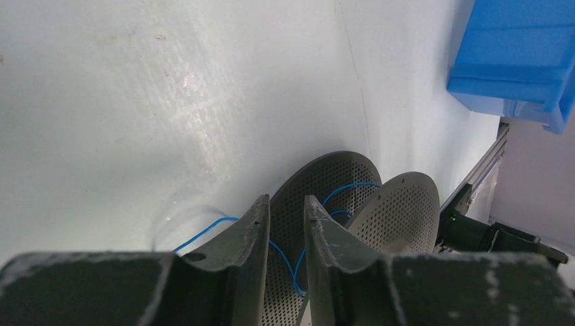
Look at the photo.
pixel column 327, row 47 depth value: 8 inches.
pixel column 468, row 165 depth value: 21 inches.
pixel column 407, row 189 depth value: 9 inches.
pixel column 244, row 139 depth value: 7 inches.
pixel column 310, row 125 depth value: 9 inches.
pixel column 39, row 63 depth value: 4 inches.
